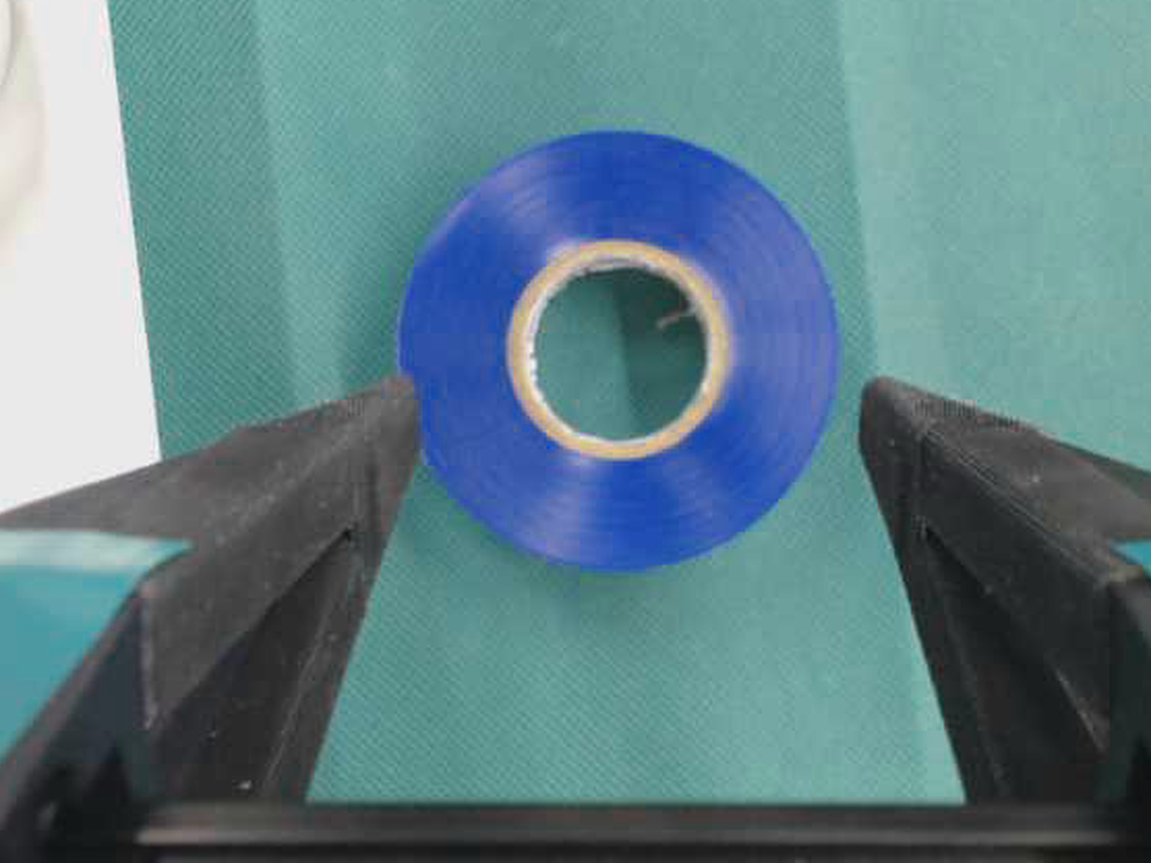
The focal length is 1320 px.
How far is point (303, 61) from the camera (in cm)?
24.4
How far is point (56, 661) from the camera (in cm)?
9.2
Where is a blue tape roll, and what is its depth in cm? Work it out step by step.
Pixel: (646, 501)
Edges: (562, 139), (680, 559)
Span in the image = √((680 - 562)² + (559 - 139)²) = 436 px
Physical span ≈ 7.4 cm
Depth = focal length · physical span / span in the image = 1320 · 7.4 / 436 = 22.4 cm
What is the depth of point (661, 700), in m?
0.237
